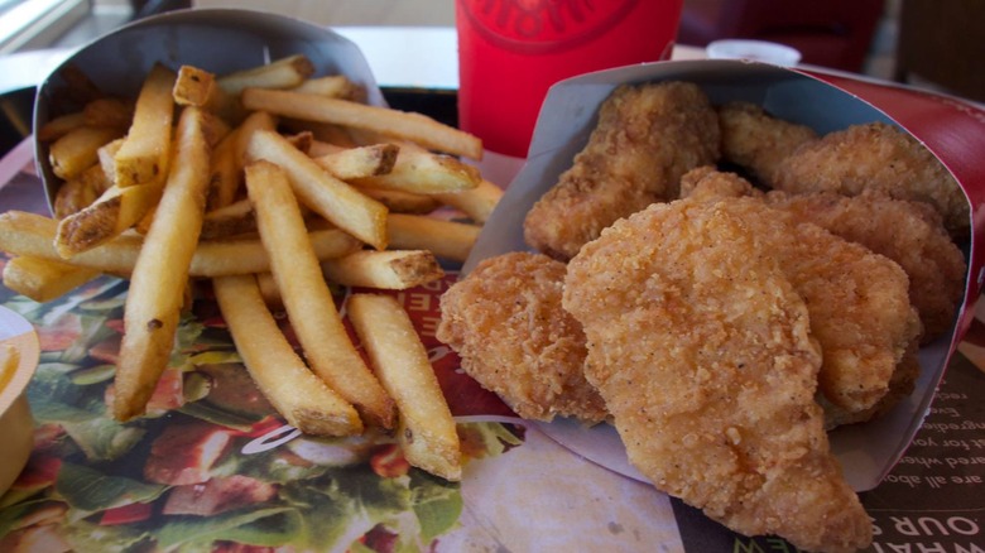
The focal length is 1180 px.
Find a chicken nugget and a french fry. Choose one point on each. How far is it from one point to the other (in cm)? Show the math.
Chicken nugget: at (875, 171), depth ≈ 29.1 cm
French fry: at (163, 272), depth ≈ 27.3 cm
Offset across the image ≈ 17.2 cm
Depth offset = 29.1 − 27.3 = 1.8 cm
Straight-line distance = √(offset across the image² + depth offset²) = √(17.2² + 1.8²) = 17.3 cm
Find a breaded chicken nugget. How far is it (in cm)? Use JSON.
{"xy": [842, 304], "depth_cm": 25.1}
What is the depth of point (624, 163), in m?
0.307
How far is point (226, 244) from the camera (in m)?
0.301
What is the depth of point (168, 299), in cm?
27.1
